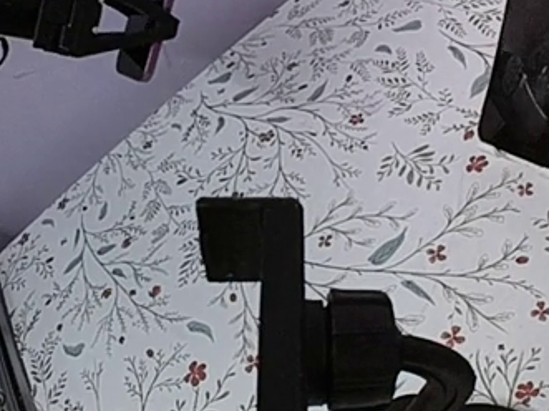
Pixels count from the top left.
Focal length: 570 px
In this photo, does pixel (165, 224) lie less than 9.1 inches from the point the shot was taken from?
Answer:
No
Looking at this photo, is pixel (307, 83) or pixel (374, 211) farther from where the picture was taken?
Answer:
pixel (307, 83)
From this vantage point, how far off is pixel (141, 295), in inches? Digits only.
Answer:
18.2
